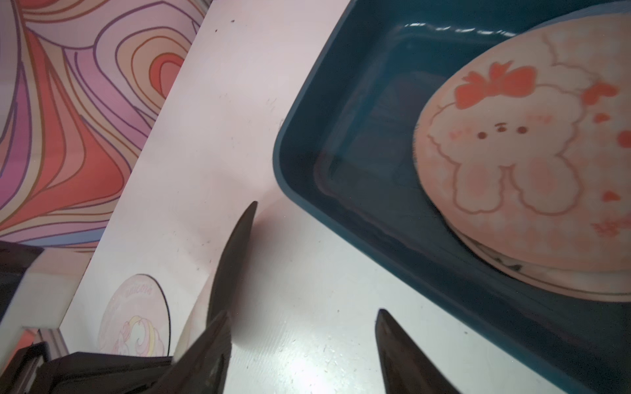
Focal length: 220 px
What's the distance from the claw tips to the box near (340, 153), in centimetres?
That's about 19.4 cm.

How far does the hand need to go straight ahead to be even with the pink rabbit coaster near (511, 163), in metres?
Close to 0.097 m.

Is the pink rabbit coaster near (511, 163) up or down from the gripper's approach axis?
Go up.

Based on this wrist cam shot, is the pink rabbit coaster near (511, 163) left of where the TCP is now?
Nope

